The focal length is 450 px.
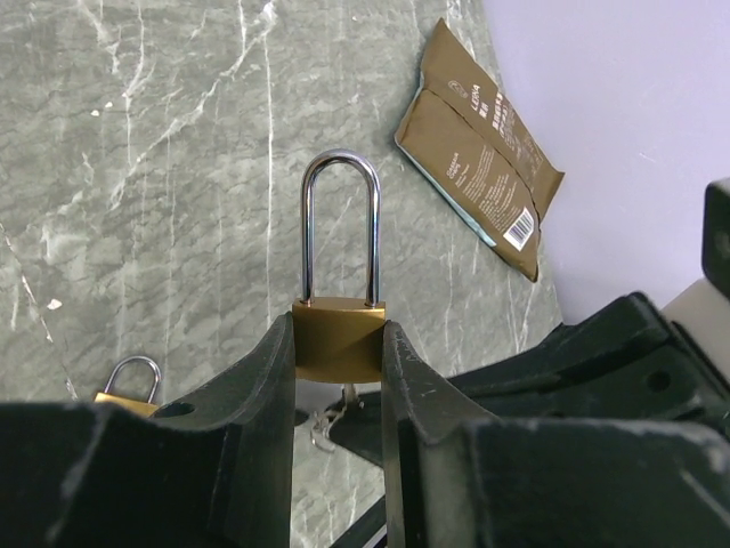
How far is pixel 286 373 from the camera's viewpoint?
0.322ft

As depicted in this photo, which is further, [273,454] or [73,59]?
[73,59]

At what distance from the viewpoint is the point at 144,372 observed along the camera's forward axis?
283mm

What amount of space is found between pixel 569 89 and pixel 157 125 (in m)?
0.544

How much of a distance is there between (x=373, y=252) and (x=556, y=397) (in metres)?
0.080

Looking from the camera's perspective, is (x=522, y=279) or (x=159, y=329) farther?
(x=522, y=279)

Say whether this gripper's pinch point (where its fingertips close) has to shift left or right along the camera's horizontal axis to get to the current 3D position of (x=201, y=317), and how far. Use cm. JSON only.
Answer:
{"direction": "left", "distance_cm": 10.7}

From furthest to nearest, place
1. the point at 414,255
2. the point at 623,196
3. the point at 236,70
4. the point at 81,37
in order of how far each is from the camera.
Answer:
the point at 623,196 > the point at 414,255 > the point at 236,70 > the point at 81,37

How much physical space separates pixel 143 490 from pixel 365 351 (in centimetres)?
10.1

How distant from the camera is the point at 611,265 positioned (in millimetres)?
647

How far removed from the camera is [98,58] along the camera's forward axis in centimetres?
28.3

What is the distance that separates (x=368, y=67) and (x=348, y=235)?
0.178 m

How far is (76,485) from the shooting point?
3.3 centimetres

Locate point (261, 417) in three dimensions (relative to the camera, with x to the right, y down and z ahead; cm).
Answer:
(-1.7, 2.4, 7.5)

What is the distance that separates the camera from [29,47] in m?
0.259

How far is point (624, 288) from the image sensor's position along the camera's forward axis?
2.118 ft

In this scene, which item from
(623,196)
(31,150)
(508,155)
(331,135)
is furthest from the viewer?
(623,196)

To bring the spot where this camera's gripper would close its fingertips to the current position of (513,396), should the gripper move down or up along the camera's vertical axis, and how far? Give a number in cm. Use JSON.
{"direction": "down", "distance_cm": 2.5}

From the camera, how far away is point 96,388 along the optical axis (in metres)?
0.265

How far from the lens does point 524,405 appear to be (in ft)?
0.500

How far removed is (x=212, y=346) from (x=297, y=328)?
0.649ft

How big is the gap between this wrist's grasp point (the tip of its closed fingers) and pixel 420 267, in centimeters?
32.7

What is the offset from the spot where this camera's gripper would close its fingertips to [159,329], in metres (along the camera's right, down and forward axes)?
(-0.128, 0.017, 0.143)

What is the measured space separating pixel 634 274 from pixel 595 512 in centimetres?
70.6

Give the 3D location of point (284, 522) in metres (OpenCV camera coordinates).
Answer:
(-0.018, 0.054, 0.098)

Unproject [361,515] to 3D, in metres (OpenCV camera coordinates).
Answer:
(-0.002, 0.208, 0.387)

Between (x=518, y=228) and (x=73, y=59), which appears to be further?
(x=518, y=228)
